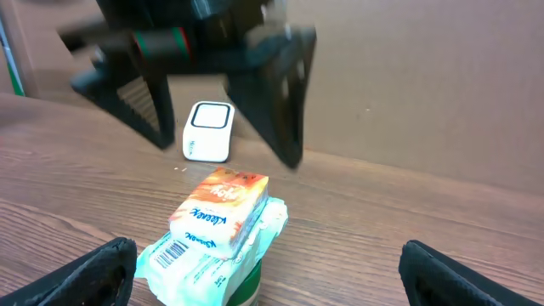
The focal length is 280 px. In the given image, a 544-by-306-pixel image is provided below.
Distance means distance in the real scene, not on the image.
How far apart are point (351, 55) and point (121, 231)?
19.19 inches

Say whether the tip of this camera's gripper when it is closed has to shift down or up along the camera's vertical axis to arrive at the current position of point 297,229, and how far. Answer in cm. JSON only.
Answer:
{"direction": "down", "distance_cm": 7.4}

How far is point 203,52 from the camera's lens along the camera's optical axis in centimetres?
12.8

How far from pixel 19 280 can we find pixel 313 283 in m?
0.307

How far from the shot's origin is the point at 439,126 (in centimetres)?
53.2

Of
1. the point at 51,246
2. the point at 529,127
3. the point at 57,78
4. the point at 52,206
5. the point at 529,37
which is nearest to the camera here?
the point at 51,246

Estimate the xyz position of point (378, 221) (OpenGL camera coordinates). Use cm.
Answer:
(16.6, -10.6, -41.9)

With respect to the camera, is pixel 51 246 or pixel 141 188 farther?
pixel 141 188

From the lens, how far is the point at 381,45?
50.9 cm

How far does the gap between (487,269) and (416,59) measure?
0.354 meters

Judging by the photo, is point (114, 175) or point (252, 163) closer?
point (114, 175)

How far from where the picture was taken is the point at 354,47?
52.4 centimetres

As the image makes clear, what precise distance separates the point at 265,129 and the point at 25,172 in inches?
19.96

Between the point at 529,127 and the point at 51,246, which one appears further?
the point at 529,127

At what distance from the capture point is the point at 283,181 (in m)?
0.503

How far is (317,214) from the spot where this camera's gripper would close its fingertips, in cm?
34.0

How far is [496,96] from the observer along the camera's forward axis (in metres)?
0.486

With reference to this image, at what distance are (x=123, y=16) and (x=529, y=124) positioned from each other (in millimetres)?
642

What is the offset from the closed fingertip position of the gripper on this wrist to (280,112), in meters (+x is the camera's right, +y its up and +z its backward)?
(0.006, 0.057, -0.058)

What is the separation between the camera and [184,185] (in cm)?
46.3

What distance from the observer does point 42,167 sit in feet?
1.558

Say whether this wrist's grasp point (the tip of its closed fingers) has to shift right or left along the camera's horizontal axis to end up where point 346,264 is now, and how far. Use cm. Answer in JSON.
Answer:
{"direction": "right", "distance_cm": 9.4}

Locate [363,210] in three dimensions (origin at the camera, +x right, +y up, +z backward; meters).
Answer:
(0.150, -0.094, -0.441)

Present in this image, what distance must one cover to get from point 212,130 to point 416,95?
396 millimetres

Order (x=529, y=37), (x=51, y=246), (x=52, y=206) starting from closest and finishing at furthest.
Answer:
(x=51, y=246), (x=52, y=206), (x=529, y=37)

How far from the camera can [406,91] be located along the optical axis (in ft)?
1.726

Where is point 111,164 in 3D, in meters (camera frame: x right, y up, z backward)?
(-0.292, -0.023, -0.507)
